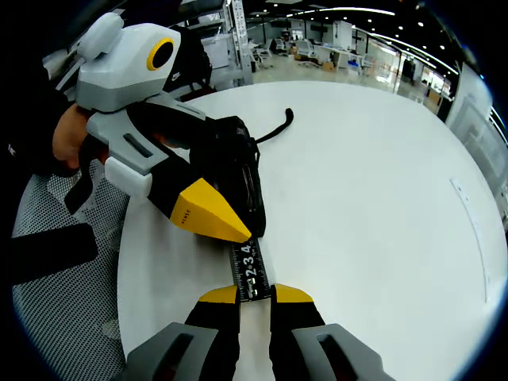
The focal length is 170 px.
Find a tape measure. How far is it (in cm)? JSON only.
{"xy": [248, 266], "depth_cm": 11.4}
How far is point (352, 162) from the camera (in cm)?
18.8
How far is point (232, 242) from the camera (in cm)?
13.4
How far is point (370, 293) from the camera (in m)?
0.104
